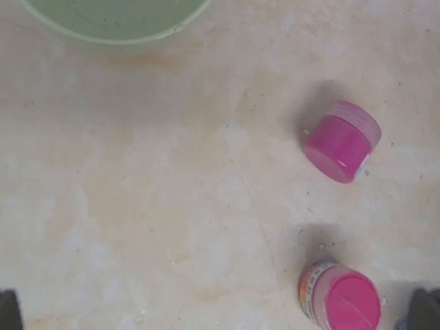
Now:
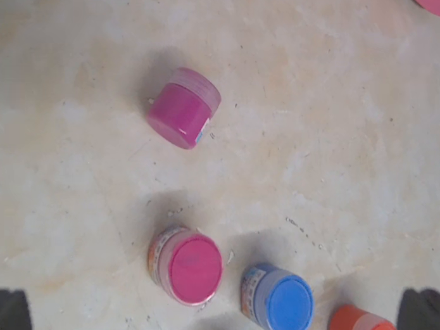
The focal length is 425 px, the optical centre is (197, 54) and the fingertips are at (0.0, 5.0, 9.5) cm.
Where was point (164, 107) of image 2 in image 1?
[323, 138]
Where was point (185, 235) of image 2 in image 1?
[341, 271]
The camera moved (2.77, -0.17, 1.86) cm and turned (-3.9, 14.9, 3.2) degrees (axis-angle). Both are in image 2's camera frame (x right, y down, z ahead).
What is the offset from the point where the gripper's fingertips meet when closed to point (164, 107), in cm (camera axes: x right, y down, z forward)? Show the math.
In image 1: (323, 138)
Lens distortion: small
Corrected for the turn = (323, 138) rotated by (3.9, -14.9, -3.2) degrees = (212, 102)
Parallax in x = 212 - 164 = 48 px
Pixels from centre = 212 - 197 = 15 px
Depth = (focal length · move right - pixels from centre · move ahead) / parallax = (425 · 2.77 - 15 · 1.86) / 48 = (1177.25 - 27.9) / 48 = 1149.35 / 48 = 23.9 cm
Right of the camera ≈ -1.9 cm
Down from the camera ≈ 2.8 cm
Offset = (right, down, depth) - fingertips = (-1.9, 2.8, 23.9) - (0.0, 5.0, 9.5) = (-1.9, -2.2, 14.4) cm
If I closed now, would that point be between the fingertips? no
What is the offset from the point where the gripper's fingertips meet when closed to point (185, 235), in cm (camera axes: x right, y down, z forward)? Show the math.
In image 1: (341, 271)
Lens distortion: small
Corrected for the turn = (341, 271) rotated by (3.9, -14.9, -3.2) degrees = (233, 221)
Parallax in x = 233 - 185 = 48 px
Pixels from centre = 233 - 197 = 36 px
Depth = (focal length · move right - pixels from centre · move ahead) / parallax = (425 · 2.77 - 36 · 1.86) / 48 = (1177.25 - 66.96) / 48 = 1110.29 / 48 = 23.1 cm
Right of the camera ≈ -0.7 cm
Down from the camera ≈ 9.2 cm
Offset = (right, down, depth) - fingertips = (-0.7, 9.2, 23.1) - (0.0, 5.0, 9.5) = (-0.7, 4.2, 13.6) cm
If I closed now, would that point be between the fingertips? no
